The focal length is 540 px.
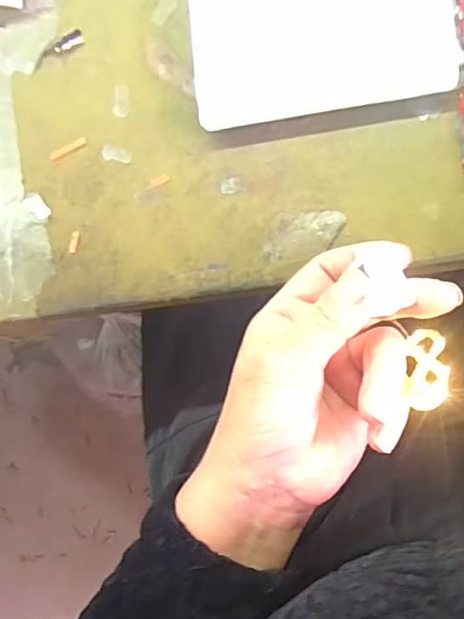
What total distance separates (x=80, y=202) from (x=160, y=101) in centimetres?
7.1

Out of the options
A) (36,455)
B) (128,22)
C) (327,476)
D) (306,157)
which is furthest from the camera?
(36,455)

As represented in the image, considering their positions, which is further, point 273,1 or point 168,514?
point 273,1

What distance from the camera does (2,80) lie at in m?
0.345

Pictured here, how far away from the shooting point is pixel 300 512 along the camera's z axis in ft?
0.791

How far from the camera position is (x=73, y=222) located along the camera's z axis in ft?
1.053

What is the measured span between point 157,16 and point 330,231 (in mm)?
156

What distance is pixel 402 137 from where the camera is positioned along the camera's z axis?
27.6 centimetres

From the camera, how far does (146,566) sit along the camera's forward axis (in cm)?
24.5

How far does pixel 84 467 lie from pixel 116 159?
94.2 cm

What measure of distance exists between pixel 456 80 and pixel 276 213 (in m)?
0.109

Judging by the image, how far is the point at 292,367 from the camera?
217mm

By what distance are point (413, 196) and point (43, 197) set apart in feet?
0.671

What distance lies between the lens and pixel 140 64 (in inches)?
12.62

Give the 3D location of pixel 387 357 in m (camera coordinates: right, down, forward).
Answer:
(0.069, 0.022, 0.231)

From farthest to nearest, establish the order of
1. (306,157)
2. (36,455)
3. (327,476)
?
(36,455) > (306,157) > (327,476)

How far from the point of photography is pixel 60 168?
327 millimetres

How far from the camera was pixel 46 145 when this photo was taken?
0.332 m

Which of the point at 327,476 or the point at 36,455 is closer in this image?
the point at 327,476

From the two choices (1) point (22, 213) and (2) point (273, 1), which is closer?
(2) point (273, 1)

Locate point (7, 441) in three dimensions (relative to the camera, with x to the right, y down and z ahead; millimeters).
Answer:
(-472, 289, 1195)

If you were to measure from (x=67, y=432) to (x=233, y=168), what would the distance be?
3.089 ft

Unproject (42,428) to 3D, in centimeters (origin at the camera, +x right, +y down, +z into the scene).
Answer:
(-37.5, 24.5, 112.4)
